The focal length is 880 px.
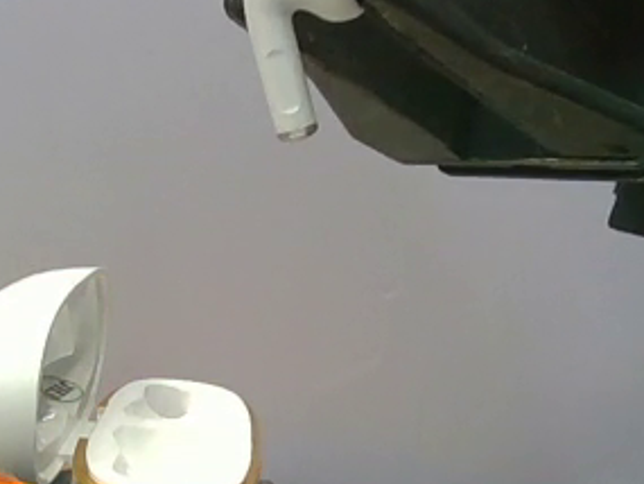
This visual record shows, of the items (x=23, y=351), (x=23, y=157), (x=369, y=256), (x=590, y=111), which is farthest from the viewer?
(x=23, y=157)

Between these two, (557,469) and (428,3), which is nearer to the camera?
(428,3)

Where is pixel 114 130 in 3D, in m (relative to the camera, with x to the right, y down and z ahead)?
(-0.176, -0.094, 0.745)

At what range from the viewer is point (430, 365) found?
0.72 metres

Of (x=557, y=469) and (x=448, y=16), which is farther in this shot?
(x=557, y=469)

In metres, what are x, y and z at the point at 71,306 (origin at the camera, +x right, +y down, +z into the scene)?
(-0.037, 0.009, 0.128)

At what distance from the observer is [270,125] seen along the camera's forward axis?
2.334 ft

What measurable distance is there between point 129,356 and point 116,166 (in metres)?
0.17

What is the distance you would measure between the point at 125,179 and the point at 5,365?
0.65 metres

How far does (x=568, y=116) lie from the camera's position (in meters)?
0.15

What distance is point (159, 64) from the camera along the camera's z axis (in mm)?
724

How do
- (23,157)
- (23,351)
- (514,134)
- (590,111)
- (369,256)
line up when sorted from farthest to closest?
(23,157), (369,256), (514,134), (590,111), (23,351)

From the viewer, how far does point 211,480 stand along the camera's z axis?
0.11 metres

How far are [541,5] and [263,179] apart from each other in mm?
579

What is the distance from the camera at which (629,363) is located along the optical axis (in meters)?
0.68

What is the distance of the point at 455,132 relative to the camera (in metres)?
0.18

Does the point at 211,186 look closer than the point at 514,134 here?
No

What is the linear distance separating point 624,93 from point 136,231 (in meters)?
0.63

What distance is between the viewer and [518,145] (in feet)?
0.59

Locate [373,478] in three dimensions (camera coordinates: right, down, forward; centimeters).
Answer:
(4.5, 20.4, 75.5)

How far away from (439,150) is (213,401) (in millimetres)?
76

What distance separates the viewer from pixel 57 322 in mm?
124

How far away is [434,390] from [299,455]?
5.37 inches
